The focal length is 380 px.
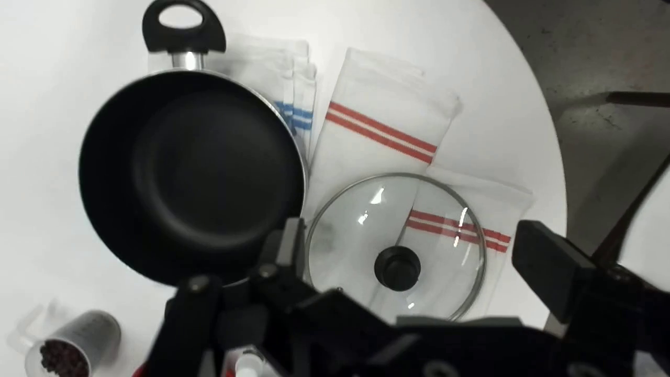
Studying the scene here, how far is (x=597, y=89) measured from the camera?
123.5 cm

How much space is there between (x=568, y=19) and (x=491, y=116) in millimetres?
985

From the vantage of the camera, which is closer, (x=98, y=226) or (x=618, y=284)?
(x=618, y=284)

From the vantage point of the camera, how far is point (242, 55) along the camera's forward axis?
0.491 m

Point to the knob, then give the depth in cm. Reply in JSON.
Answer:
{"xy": [398, 268], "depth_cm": 47.4}

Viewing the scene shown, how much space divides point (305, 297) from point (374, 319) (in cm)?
2.2

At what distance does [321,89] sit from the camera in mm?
499

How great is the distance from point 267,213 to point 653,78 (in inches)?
53.93

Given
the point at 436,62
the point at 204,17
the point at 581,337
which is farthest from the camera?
the point at 436,62

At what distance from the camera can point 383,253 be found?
502 mm

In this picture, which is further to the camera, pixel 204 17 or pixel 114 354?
pixel 114 354

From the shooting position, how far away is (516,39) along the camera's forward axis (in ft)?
3.980

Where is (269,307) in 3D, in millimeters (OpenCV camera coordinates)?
(-18, 32, 105)

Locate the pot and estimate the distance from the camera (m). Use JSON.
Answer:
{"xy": [209, 162], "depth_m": 0.498}

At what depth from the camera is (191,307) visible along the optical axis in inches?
3.86

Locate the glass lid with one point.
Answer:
(390,236)

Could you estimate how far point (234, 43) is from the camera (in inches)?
19.28

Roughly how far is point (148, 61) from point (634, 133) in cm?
144.2

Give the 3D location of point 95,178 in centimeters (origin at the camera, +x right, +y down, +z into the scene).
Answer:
(-26.3, -1.3, 42.1)

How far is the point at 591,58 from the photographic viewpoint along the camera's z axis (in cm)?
122.1

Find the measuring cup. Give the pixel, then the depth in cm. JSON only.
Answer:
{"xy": [99, 332], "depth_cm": 52.1}
